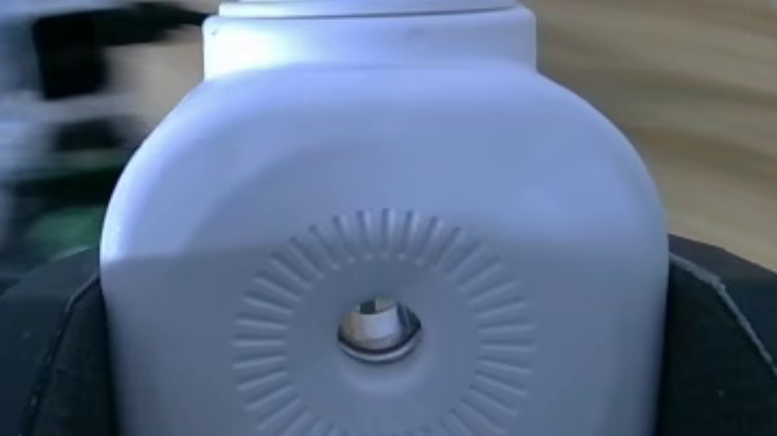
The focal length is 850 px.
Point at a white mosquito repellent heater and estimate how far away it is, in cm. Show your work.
Location: (383, 250)
Edge pixels: (133, 162), (641, 162)
Apparent size = 641 − 133 = 508 px
Real size ≈ 4.9 cm
Distance = focal length × real size / apparent size = 850 × 4.9 / 508 = 8.2 cm
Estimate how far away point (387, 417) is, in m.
0.085
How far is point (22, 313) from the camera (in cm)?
7.6
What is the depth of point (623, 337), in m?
0.081
